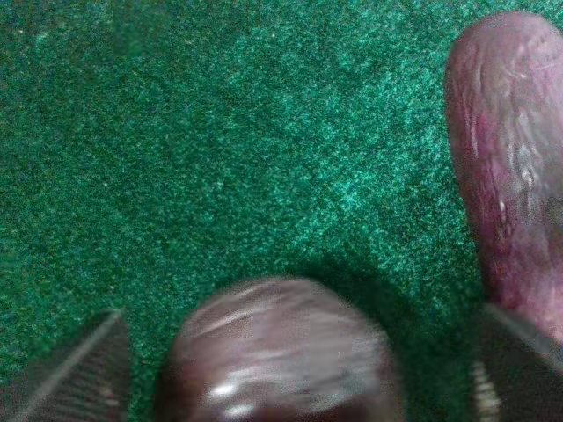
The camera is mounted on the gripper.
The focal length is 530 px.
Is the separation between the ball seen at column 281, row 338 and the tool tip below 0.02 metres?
Yes

